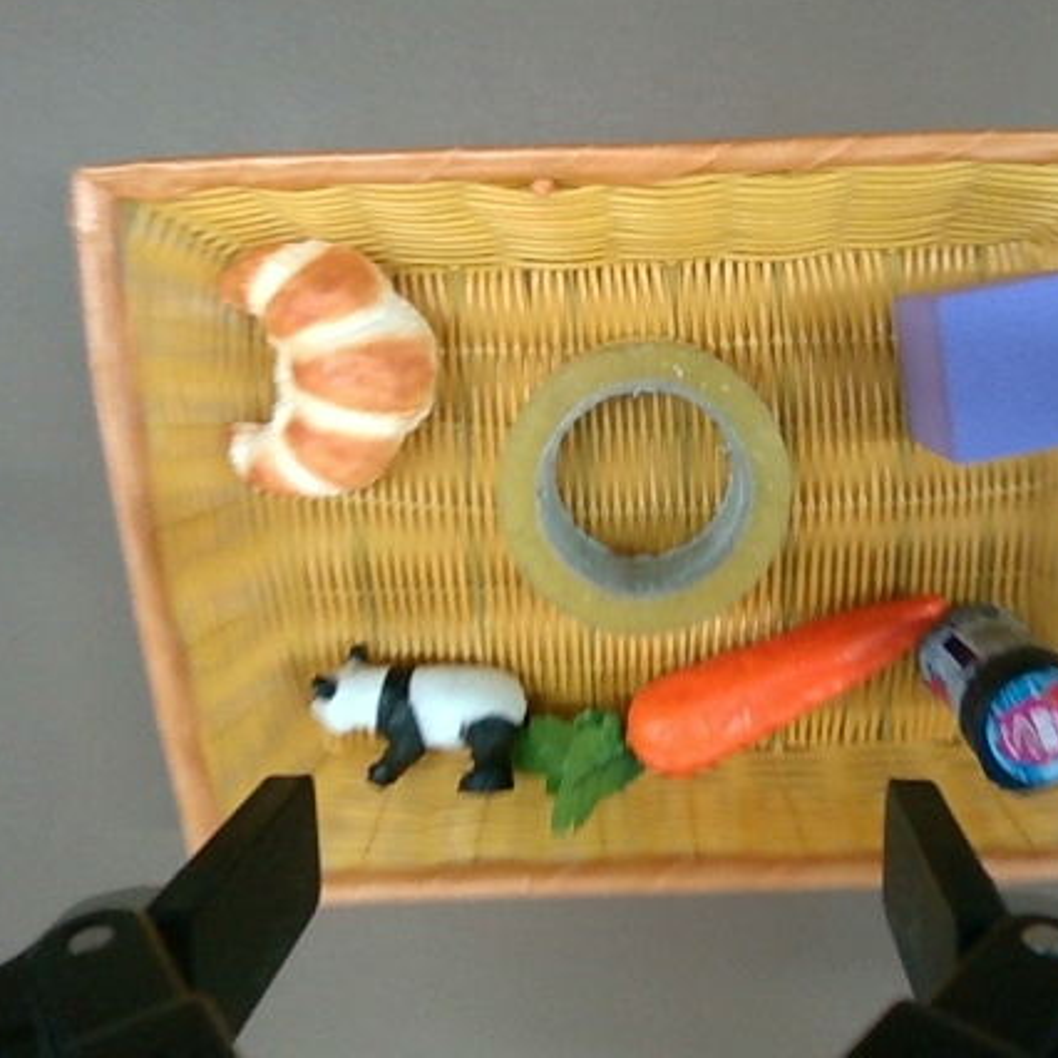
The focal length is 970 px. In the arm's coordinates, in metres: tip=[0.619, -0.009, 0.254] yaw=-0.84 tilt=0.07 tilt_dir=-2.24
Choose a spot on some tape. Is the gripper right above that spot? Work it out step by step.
Tape: pixel (622, 592)
Going straight down, the gripper lands at: (630, 528)
Error right in the picture ≈ -0.003 m
Error up in the picture ≈ -0.015 m
Picture right, in the arm's axes = (cos(yaw), sin(yaw)) = (cos(-0.84), sin(-0.84)) = (0.667, -0.745)
Picture up, in the arm's axes = (-sin(yaw), cos(yaw)) = (0.745, 0.667)
Move = error right · picture right + error up · picture up = -0.003 · (0.667, -0.745) + (-0.015) · (0.745, 0.667) = (-0.013, -0.008) m
New position = tip + move = (0.619, -0.009) + (-0.013, -0.008) = (0.606, -0.017) m
Distance to move = √((-0.013)² + (-0.008)²) = 0.015 m
Lined up (within 0.02 m)? 0.015 < 0.02, so yes
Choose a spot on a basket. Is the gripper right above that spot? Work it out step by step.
Basket: pixel (766, 252)
Going straight down, the gripper lands at: (630, 528)
Error right in the picture ≈ 0.058 m
Error up in the picture ≈ 0.114 m
Picture right, in the arm's axes = (cos(yaw), sin(yaw)) = (cos(-0.84), sin(-0.84)) = (0.667, -0.745)
Picture up, in the arm's axes = (-sin(yaw), cos(yaw)) = (0.745, 0.667)
Move = error right · picture right + error up · picture up = 0.058 · (0.667, -0.745) + 0.114 · (0.745, 0.667) = (0.124, 0.033) m
New position = tip + move = (0.619, -0.009) + (0.124, 0.033) = (0.743, 0.024) m
Distance to move = √(0.124² + 0.033²) = 0.128 m
Lined up (within 0.02 m)? 0.128 ≥ 0.02, so no
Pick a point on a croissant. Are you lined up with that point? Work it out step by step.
Croissant: pixel (351, 343)
Going straight down, the gripper lands at: (630, 528)
Error right in the picture ≈ -0.099 m
Error up in the picture ≈ 0.082 m
Picture right, in the arm's axes = (cos(yaw), sin(yaw)) = (cos(-0.84), sin(-0.84)) = (0.667, -0.745)
Picture up, in the arm's axes = (-sin(yaw), cos(yaw)) = (0.745, 0.667)
Move = error right · picture right + error up · picture up = -0.099 · (0.667, -0.745) + 0.082 · (0.745, 0.667) = (-0.005, 0.128) m
New position = tip + move = (0.619, -0.009) + (-0.005, 0.128) = (0.614, 0.119) m
Distance to move = √((-0.005)² + 0.128²) = 0.128 m
Lined up (within 0.02 m)? 0.128 ≥ 0.02, so no
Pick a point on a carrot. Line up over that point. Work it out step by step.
Carrot: pixel (711, 709)
Going straight down, the gripper lands at: (630, 528)
Error right in the picture ≈ 0.031 m
Error up in the picture ≈ -0.070 m
Picture right, in the arm's axes = (cos(yaw), sin(yaw)) = (cos(-0.84), sin(-0.84)) = (0.667, -0.745)
Picture up, in the arm's axes = (-sin(yaw), cos(yaw)) = (0.745, 0.667)
Move = error right · picture right + error up · picture up = 0.031 · (0.667, -0.745) + (-0.070) · (0.745, 0.667) = (-0.031, -0.070) m
New position = tip + move = (0.619, -0.009) + (-0.031, -0.070) = (0.588, -0.079) m
Distance to move = √((-0.031)² + (-0.070)²) = 0.077 m
Lined up before moving (within 0.02 m)? 0.077 ≥ 0.02, so no
